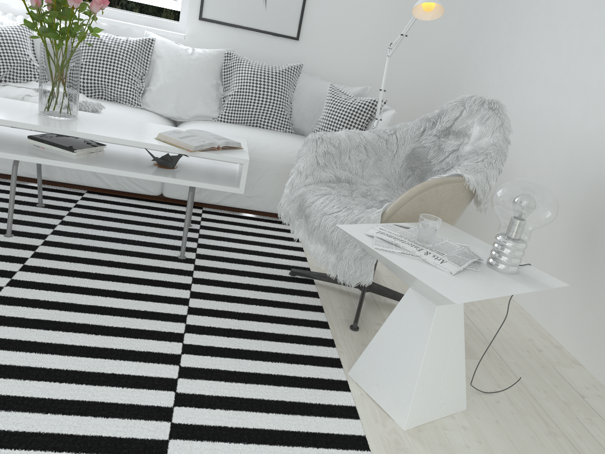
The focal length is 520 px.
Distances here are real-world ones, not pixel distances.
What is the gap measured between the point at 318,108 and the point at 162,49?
42.0 inches

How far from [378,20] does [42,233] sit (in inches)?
108

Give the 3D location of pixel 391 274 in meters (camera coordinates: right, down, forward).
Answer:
(0.47, 0.25, 2.74)

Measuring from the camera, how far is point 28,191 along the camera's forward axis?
111 inches

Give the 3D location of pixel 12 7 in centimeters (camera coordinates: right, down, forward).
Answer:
(-195, -147, 352)

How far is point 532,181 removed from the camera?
148 cm

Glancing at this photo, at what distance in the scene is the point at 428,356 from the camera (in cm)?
160

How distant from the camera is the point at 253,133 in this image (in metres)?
3.17

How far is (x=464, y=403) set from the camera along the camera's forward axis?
1739 millimetres

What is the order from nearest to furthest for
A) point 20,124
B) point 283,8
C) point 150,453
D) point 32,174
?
point 150,453 → point 20,124 → point 32,174 → point 283,8

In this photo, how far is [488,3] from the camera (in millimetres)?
3475

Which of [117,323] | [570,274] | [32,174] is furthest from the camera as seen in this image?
[32,174]

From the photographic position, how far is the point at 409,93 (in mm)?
4069

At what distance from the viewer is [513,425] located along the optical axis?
1.73 metres

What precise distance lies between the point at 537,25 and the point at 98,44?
2583mm

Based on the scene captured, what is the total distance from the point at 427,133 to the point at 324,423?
1.45 meters

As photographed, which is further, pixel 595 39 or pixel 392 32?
pixel 392 32

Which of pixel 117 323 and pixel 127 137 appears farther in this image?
pixel 127 137

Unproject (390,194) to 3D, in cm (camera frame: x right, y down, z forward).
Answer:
(38, -14, 228)

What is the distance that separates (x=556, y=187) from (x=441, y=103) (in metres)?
1.64

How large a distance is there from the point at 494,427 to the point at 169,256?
4.99 feet

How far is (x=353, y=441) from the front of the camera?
1.50 meters

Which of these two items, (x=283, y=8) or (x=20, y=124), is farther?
(x=283, y=8)
